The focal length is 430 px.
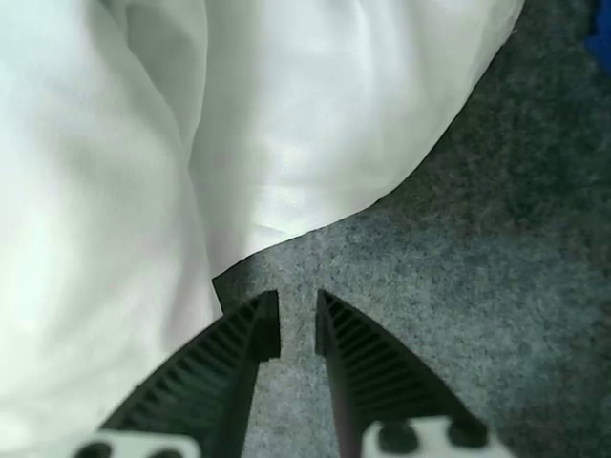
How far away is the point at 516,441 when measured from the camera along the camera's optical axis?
17.2 centimetres

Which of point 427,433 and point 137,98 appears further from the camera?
point 137,98

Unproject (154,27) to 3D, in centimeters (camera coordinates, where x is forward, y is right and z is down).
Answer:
(10.9, -3.8, -5.1)

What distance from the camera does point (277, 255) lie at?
183 millimetres

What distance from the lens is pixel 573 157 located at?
0.155 metres

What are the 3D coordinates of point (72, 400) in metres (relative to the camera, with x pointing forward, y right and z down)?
(0.146, -0.078, 0.057)

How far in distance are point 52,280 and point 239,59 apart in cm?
9.5

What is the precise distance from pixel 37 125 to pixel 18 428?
10.9 centimetres

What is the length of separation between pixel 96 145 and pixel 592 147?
160 millimetres

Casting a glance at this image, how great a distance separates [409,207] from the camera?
16.9 cm

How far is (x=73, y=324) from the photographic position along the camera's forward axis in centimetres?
12.7

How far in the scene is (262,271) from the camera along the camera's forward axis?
0.607 feet

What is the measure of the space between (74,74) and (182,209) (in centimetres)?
4.7

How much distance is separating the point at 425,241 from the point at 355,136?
0.050 meters

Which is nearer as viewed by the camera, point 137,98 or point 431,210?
point 137,98

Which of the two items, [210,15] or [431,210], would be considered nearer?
[210,15]

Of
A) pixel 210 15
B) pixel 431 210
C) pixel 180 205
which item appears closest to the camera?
pixel 180 205

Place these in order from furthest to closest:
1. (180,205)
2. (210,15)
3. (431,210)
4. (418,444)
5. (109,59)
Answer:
1. (431,210)
2. (210,15)
3. (180,205)
4. (109,59)
5. (418,444)

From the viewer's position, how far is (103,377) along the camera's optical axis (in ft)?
0.471

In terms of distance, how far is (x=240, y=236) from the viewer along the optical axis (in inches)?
7.01

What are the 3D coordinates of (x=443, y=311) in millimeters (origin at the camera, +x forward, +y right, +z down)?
(172, 55, 33)

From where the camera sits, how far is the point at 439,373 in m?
0.175

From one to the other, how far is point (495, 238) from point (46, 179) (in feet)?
0.485
